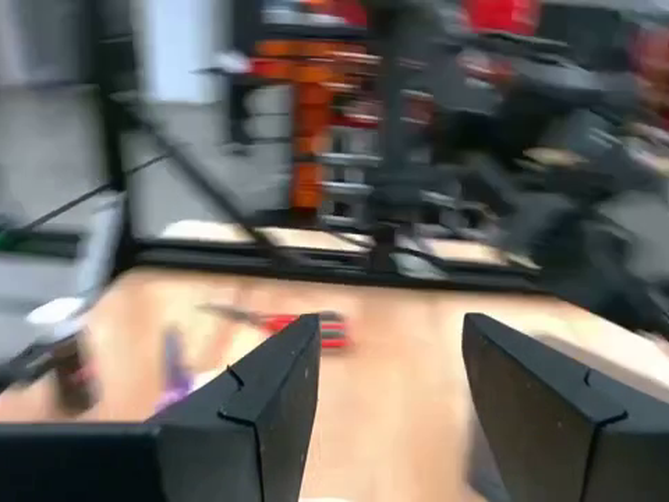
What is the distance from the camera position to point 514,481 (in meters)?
0.079

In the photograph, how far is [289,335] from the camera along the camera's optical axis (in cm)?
9.0

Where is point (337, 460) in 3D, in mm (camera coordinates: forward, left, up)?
(360, -3, -169)

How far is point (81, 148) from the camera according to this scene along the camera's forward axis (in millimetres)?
3763

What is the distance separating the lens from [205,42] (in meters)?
4.491

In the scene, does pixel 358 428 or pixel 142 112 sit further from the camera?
pixel 142 112

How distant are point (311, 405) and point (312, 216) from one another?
2487 millimetres

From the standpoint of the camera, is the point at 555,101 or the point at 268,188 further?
the point at 268,188

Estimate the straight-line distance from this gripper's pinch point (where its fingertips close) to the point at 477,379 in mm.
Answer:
24

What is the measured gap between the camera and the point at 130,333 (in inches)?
19.59

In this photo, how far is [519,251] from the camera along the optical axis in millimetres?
301

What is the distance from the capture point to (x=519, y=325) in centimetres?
54.9

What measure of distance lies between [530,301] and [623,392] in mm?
587

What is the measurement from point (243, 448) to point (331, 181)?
2356 millimetres

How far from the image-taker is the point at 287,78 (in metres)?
2.312

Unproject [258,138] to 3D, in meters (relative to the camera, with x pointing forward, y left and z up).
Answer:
(2.656, 0.445, 0.659)

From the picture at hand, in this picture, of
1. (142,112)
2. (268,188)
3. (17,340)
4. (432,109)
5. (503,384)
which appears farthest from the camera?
(268,188)

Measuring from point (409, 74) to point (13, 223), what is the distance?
0.611 m

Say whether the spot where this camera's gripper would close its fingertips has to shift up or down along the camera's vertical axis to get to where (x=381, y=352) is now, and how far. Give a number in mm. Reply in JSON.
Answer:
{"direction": "down", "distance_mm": 92}

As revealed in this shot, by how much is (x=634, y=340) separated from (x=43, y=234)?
81.0 cm

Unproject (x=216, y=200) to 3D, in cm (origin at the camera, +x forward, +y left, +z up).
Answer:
(58.0, 15.1, 6.5)

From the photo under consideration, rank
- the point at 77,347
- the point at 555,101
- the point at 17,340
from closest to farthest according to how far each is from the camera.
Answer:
the point at 555,101 → the point at 77,347 → the point at 17,340

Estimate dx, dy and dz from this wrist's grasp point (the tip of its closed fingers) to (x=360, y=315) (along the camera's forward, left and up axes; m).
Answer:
(0.446, -0.019, -0.061)

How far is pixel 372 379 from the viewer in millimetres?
449

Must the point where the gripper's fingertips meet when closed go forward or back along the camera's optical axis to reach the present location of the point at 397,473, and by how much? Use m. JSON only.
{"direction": "forward", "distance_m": 0.243}

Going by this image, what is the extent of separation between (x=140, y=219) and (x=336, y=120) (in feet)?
6.051

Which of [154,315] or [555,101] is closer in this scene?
[555,101]
